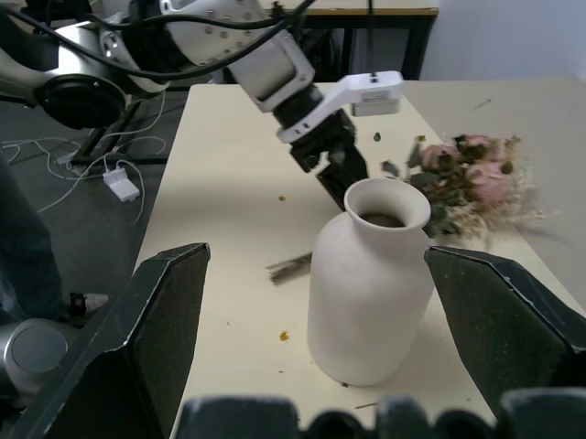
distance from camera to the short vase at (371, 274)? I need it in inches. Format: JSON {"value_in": 7.9}
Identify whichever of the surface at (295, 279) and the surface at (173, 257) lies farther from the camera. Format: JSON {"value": "surface at (295, 279)"}
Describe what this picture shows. A white vase stands on a pale table between the dark jaws of a gripper, with a bunch of pink dried-looking flowers lying behind it and another robot arm reaching in from the upper left.
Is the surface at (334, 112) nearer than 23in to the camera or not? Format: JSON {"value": true}
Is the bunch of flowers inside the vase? No, the flowers are lying on the table behind the vase.
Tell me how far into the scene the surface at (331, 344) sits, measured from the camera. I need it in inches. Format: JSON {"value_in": 9.6}
